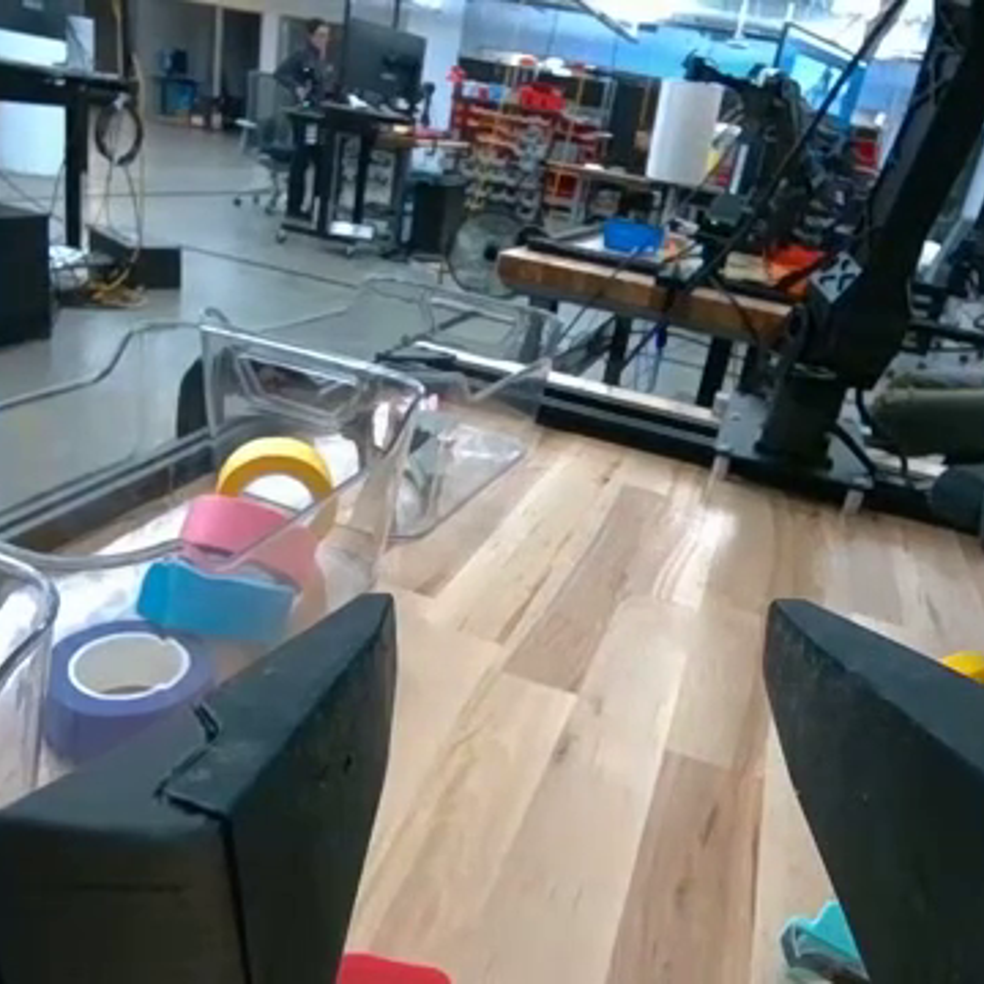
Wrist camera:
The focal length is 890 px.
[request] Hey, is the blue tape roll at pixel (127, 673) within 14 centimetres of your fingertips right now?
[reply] no
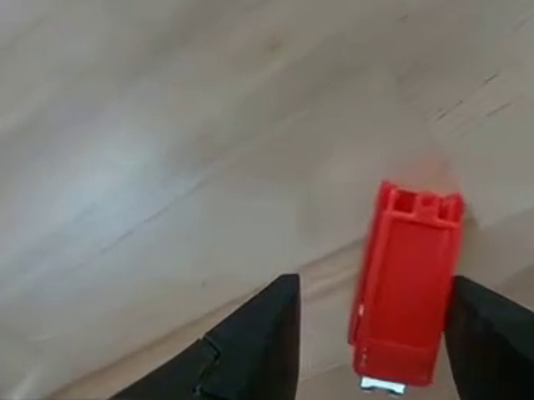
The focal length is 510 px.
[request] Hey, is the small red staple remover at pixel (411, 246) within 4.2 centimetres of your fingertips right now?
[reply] yes
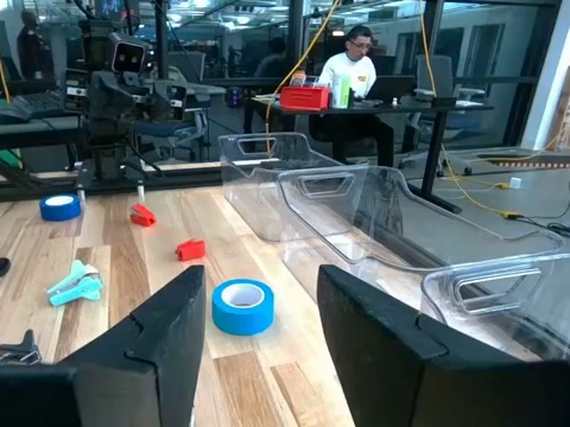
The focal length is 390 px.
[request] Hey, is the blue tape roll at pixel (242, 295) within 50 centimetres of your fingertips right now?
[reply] yes
